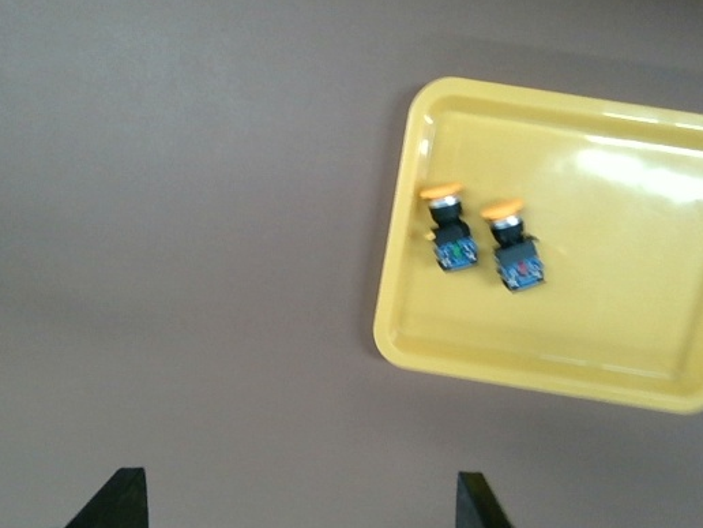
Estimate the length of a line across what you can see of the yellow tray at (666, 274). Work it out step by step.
Physical span: about 27.0 cm
Edges: (555, 394), (602, 100)
Span in pixels = sqrt((602 - 555)^2 + (394 - 100)^2) = 298 px
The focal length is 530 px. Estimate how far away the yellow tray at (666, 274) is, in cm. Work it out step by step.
Distance = focal length * physical span / span in pixels = 530 * 27.0 / 298 = 48.0 cm
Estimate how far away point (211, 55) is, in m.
0.49
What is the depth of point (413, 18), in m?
0.47
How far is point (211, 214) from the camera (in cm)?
51.6
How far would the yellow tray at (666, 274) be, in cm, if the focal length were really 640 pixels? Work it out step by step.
Distance = focal length * physical span / span in pixels = 640 * 27.0 / 298 = 58.0 cm
